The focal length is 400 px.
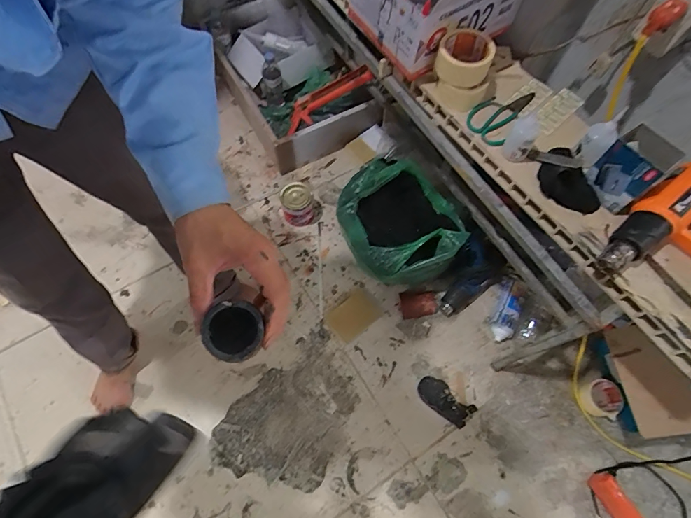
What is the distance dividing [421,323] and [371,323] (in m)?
0.141

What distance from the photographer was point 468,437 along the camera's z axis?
1.028 m

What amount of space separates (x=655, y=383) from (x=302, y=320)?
2.781ft

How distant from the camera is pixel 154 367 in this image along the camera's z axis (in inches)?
41.83

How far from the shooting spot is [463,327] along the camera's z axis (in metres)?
1.141

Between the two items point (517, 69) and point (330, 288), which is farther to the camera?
point (330, 288)

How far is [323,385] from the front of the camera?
1068 millimetres

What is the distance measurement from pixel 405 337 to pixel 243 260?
2.711 feet

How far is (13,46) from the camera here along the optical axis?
0.882 feet

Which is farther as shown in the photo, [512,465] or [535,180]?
[512,465]

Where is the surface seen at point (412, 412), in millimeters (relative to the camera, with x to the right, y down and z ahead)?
(173, 401, 1051)

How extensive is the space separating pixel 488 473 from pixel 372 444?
0.966 feet

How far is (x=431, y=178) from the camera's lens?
3.694 feet

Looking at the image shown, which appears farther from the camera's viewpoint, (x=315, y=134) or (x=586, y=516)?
(x=315, y=134)

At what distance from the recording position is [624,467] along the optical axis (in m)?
0.999

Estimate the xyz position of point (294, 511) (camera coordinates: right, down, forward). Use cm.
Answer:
(-12.1, 59.5, 95.0)

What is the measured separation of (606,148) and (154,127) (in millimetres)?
682

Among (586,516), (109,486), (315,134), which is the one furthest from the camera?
(315,134)

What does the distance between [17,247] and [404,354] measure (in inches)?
34.25

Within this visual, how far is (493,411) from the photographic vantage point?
105.8cm

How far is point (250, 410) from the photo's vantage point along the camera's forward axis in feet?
3.385

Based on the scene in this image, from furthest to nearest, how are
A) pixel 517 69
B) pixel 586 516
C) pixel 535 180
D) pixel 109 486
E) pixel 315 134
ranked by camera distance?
pixel 315 134 → pixel 586 516 → pixel 517 69 → pixel 535 180 → pixel 109 486

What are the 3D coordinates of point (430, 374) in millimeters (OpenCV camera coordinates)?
(228, 312, 1083)
